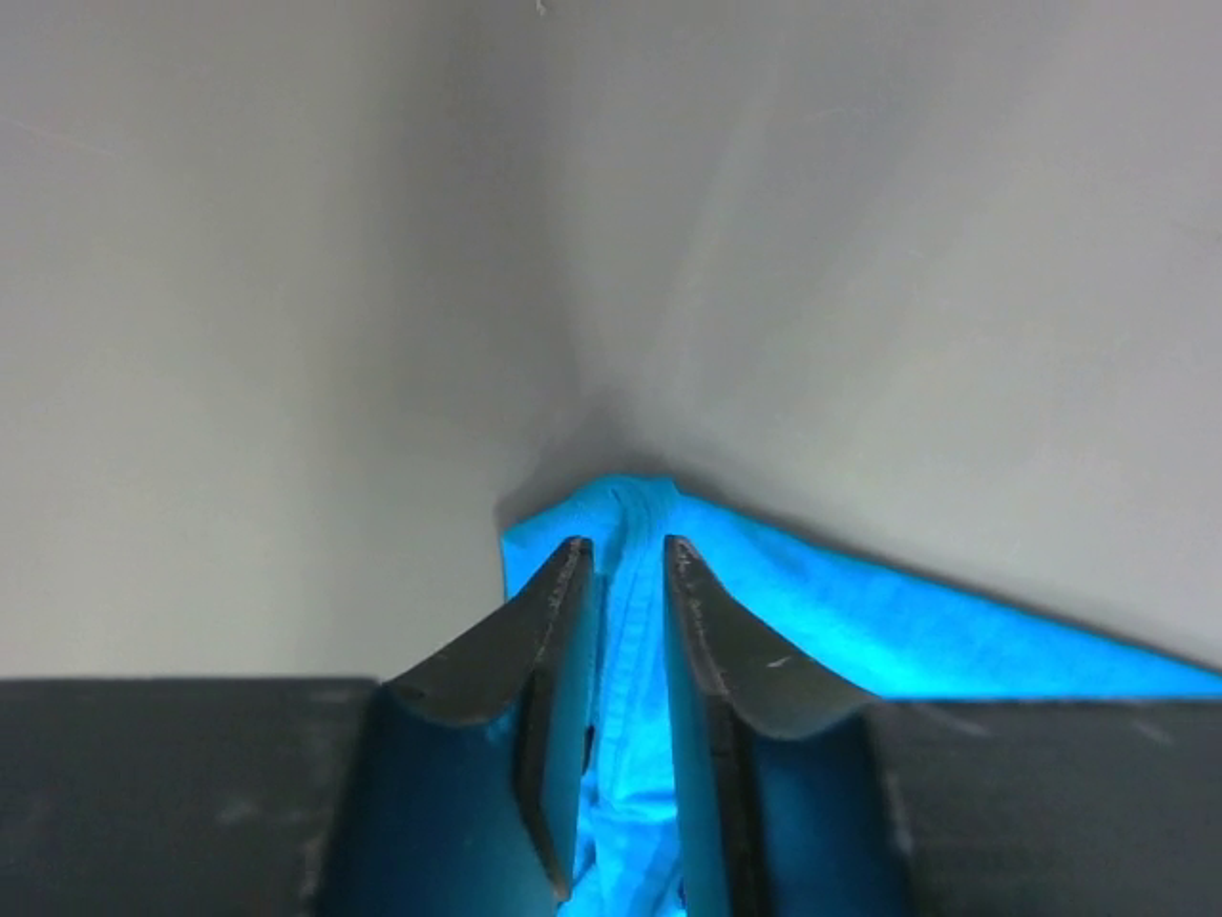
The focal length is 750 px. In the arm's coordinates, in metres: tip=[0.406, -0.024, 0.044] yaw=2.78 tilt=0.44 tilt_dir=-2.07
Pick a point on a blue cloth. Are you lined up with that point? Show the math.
Blue cloth: at (902, 635)
Spot straight below the gripper: (620, 505)
Offset right in the picture ≈ 0.071 m
Offset up in the picture ≈ -0.040 m
Picture right, in the arm's axes = (cos(yaw), sin(yaw)) = (cos(2.78), sin(2.78)) = (-0.935, 0.354)
Picture up, in the arm's axes = (-sin(yaw), cos(yaw)) = (-0.354, -0.935)
Move = offset right × picture right + offset up × picture up = 0.071 × (-0.935, 0.354) + (-0.040) × (-0.354, -0.935) = (-0.052, 0.063) m
Target = tip + move = (0.406, -0.024) + (-0.052, 0.063) = (0.354, 0.039) m
Length of the move = √((-0.052)² + 0.063²) = 0.082 m
Lined up (within 0.02 m)? 0.082 ≥ 0.02, so no
